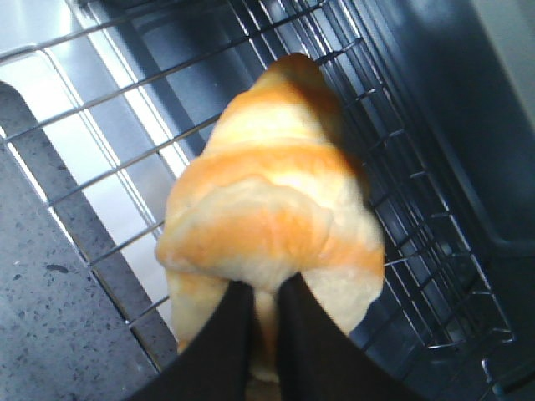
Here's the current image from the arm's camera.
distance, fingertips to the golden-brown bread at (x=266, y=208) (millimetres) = 30
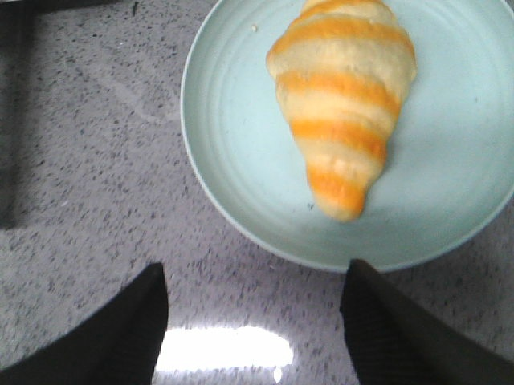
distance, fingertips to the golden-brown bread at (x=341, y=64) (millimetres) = 139
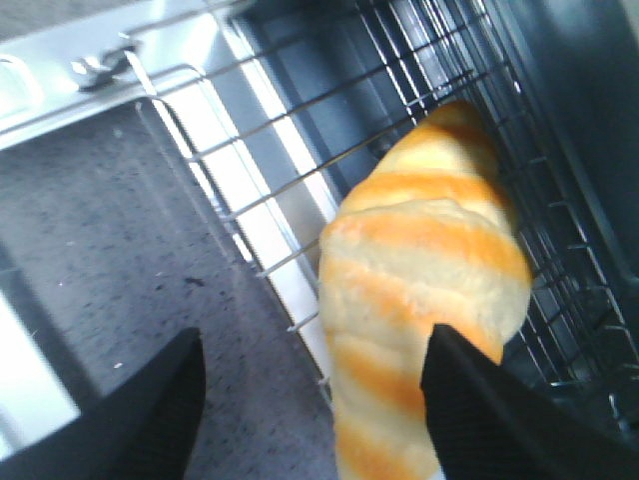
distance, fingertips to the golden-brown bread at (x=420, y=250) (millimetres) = 57
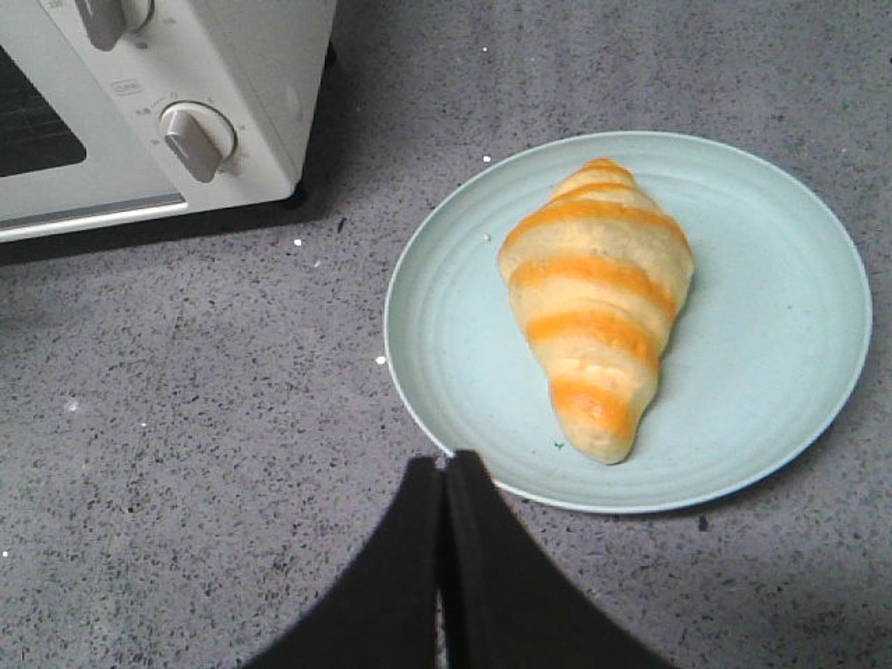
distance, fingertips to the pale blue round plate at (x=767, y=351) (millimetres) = 217
